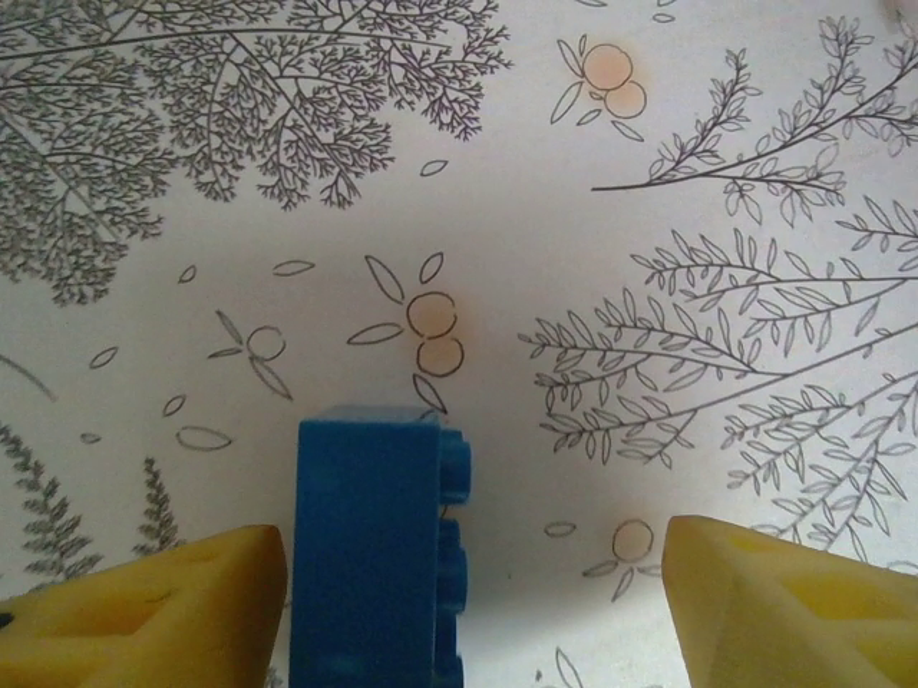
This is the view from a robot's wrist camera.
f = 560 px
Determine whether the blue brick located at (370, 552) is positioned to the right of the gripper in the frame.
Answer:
No
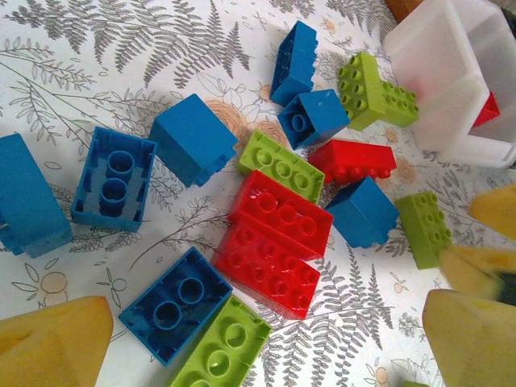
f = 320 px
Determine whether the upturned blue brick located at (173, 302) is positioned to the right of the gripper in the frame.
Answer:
No
